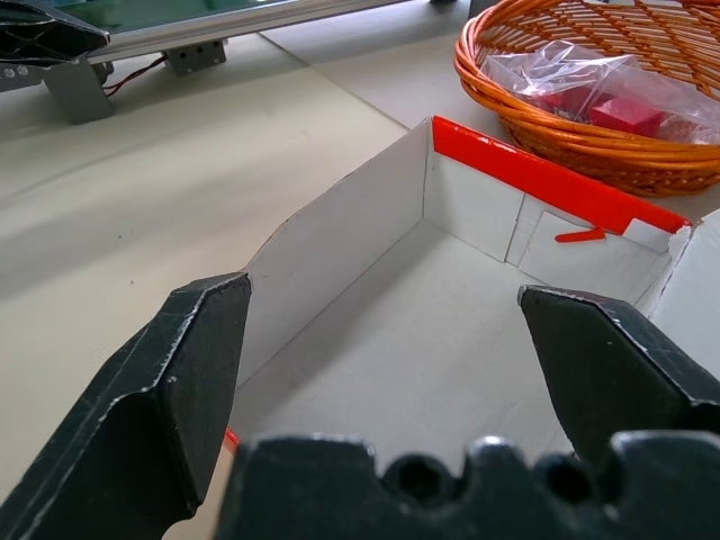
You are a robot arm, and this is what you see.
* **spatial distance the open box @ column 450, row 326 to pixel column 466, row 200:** 3.0 in
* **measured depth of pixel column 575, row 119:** 12.0 in
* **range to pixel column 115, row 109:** 16.3 in
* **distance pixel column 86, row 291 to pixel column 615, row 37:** 18.4 in
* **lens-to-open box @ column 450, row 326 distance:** 9.6 in
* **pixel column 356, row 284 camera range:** 10.4 in
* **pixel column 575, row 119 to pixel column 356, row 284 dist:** 7.6 in
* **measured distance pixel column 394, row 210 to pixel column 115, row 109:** 12.2 in
